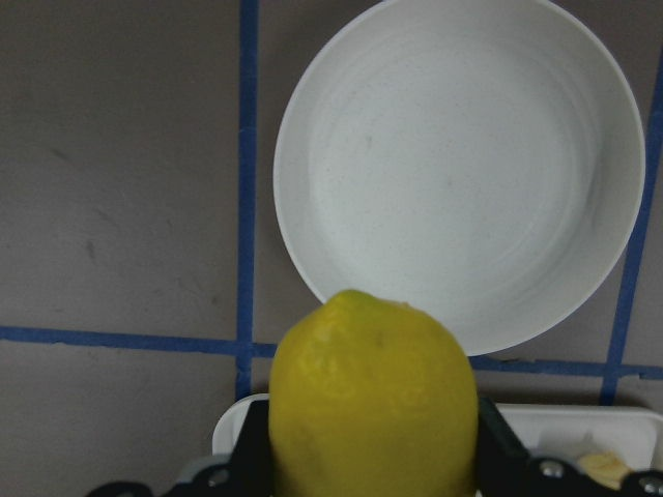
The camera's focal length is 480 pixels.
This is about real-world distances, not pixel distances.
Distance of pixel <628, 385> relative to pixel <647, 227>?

Just about 10.6cm.

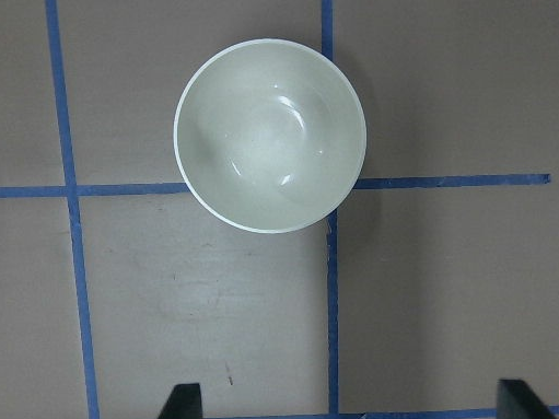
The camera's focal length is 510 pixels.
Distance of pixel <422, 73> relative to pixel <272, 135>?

Just about 14.6cm.

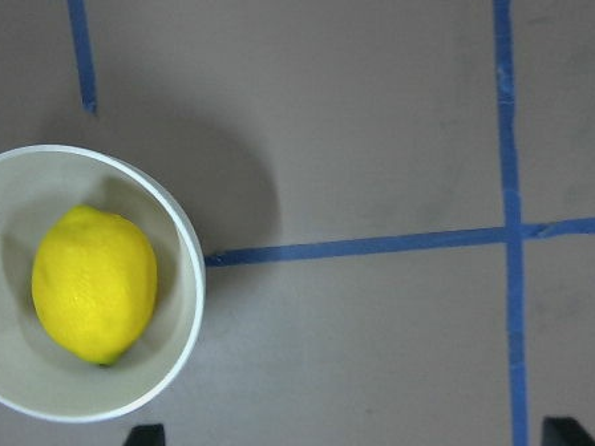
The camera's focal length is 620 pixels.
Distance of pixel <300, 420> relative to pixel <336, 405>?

Just about 2.6cm.

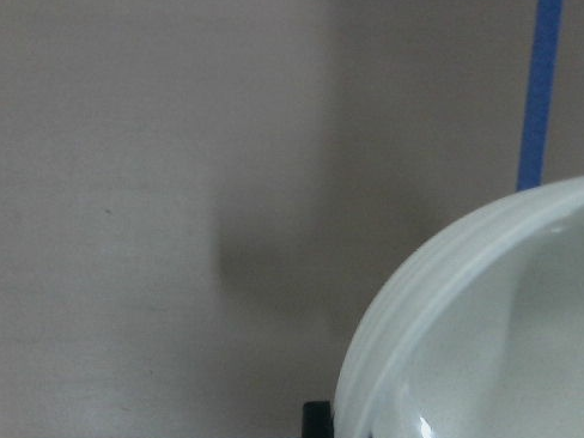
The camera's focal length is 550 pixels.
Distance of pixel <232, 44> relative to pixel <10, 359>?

Just about 14.9cm.

